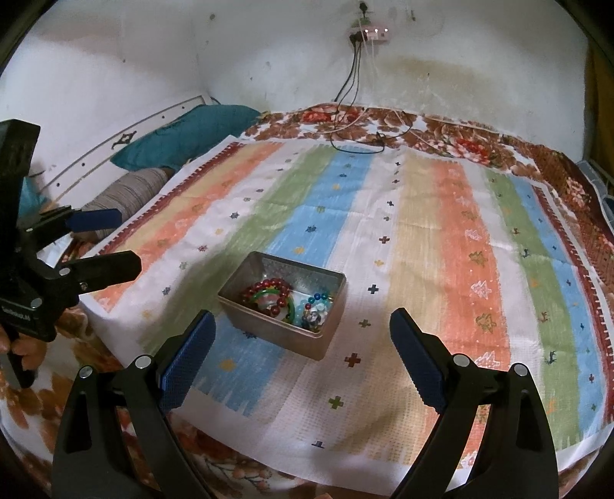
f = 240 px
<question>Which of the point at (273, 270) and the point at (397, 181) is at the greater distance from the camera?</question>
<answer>The point at (397, 181).</answer>
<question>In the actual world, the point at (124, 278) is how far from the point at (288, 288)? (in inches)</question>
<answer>Approximately 10.1 inches.</answer>
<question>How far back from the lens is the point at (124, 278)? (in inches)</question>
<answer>Approximately 4.1 inches.</answer>
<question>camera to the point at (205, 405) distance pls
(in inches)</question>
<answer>Approximately 8.5 inches.</answer>
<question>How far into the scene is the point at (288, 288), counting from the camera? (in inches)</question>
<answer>Approximately 13.6 inches.</answer>
